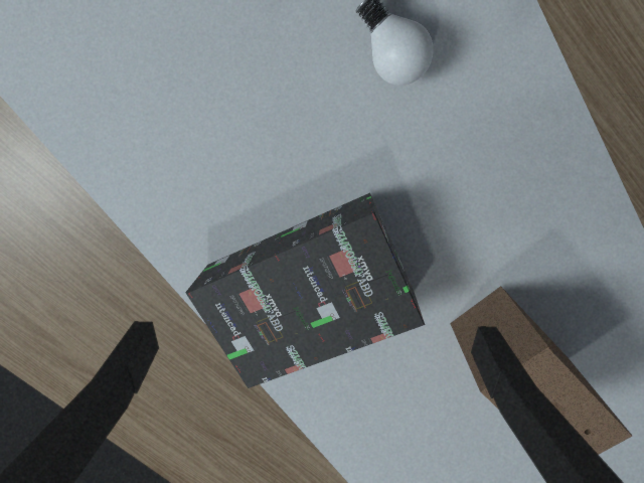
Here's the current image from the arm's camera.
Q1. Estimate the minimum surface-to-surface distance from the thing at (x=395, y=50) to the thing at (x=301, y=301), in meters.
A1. 0.066

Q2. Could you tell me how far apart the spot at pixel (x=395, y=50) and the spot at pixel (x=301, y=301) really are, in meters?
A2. 0.147

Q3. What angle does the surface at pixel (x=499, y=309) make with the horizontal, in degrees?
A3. 90

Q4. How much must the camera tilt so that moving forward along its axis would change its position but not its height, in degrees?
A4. 69

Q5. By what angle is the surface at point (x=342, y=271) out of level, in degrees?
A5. 0

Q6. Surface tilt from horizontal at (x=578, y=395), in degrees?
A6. 0

